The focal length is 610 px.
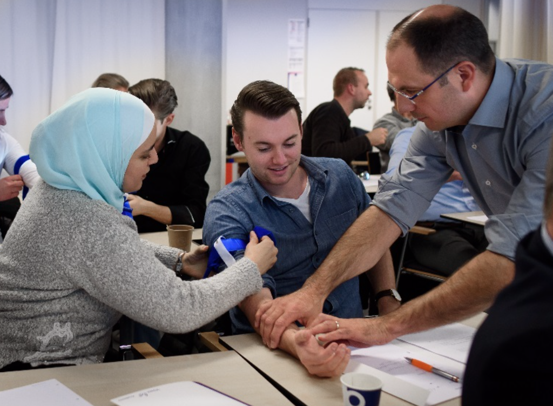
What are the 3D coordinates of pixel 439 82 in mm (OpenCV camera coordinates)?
(495, -367, 1869)

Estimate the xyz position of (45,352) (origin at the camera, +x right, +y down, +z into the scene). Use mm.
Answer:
(-610, 393, 1619)

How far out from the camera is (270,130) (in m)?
2.17

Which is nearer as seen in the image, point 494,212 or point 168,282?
point 168,282

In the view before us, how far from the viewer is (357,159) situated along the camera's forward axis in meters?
7.26

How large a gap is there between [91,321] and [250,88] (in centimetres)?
102

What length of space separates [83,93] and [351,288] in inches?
46.6

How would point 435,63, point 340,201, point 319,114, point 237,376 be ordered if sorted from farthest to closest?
point 319,114
point 340,201
point 435,63
point 237,376

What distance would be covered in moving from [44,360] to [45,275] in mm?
229

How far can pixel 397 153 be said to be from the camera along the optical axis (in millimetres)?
4098

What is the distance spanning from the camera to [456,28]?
185 cm

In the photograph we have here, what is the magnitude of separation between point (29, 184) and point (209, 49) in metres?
3.20

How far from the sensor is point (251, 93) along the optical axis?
222cm

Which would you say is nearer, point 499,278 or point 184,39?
point 499,278

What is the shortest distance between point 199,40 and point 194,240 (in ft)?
11.8

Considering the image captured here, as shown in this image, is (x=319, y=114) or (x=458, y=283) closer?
(x=458, y=283)

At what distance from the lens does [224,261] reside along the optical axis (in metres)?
1.96

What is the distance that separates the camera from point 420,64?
1871 mm

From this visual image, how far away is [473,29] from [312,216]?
831 millimetres

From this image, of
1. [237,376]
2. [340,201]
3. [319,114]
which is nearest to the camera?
[237,376]

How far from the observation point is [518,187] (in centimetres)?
169

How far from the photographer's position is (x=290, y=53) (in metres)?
9.24

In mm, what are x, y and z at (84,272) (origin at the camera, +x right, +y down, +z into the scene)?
(-487, 177, 1559)
